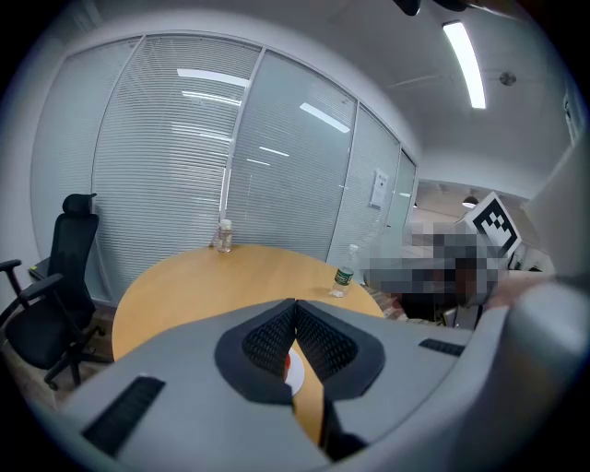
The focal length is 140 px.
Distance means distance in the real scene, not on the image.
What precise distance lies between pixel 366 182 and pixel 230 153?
4.789 feet

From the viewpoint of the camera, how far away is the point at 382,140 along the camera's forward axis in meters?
1.483

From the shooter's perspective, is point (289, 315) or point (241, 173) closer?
point (289, 315)

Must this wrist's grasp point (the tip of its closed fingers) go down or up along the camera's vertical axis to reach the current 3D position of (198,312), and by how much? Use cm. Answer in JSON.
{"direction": "down", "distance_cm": 16.6}

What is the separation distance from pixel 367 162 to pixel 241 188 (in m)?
1.435

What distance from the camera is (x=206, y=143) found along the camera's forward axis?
2.314ft

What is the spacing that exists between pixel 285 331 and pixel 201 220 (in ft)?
3.261

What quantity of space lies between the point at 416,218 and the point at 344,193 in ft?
13.414

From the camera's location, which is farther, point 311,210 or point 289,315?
point 311,210

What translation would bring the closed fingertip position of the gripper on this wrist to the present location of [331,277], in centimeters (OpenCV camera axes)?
(17.4, 16.6, 57.4)

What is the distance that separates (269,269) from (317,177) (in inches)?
35.74

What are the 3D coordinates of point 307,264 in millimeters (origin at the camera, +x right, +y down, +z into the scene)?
(68, 170, 801)

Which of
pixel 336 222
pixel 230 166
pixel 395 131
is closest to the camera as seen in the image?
pixel 230 166

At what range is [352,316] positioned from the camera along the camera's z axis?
7.4 centimetres

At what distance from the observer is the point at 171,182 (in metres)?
0.671

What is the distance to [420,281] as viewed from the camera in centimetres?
11.1

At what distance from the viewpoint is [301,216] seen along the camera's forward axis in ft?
3.932

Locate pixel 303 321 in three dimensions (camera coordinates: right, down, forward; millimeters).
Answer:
(6, 63, 92)

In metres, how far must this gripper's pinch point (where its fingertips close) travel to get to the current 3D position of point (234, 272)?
0.542

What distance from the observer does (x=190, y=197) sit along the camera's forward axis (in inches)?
29.96

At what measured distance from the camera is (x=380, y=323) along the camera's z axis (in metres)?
0.062

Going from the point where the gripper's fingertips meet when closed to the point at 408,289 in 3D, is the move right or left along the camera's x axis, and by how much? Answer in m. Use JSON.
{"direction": "right", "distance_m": 0.113}

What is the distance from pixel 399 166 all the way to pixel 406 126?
0.852 m

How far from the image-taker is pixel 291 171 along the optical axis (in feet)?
3.424

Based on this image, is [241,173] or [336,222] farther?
[336,222]

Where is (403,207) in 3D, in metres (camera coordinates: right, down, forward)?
(2.056, -0.524, 2.252)

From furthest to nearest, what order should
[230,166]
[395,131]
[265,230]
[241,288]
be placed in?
1. [395,131]
2. [265,230]
3. [230,166]
4. [241,288]
